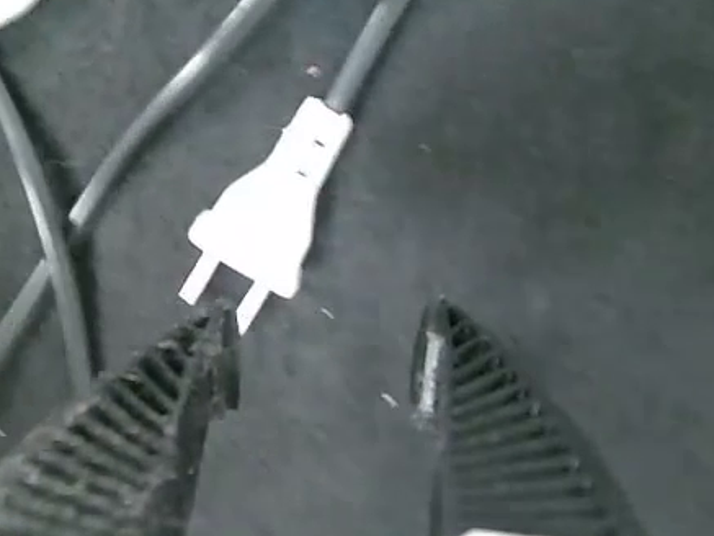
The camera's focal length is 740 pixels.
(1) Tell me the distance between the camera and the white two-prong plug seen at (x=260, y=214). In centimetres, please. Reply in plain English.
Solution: The depth is 15.6 cm.
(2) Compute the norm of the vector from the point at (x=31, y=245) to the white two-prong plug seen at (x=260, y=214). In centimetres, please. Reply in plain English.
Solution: That's roughly 5.7 cm.
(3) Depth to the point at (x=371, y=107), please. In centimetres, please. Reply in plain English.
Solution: It's about 15.4 cm away.
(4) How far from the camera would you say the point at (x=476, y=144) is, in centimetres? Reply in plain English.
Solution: 15.6 cm.
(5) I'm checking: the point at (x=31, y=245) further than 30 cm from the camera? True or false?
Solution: False
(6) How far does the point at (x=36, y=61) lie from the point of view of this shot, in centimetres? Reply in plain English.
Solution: Approximately 15.2 cm.
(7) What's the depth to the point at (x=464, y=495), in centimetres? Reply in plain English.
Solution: Maybe 8.9 cm.
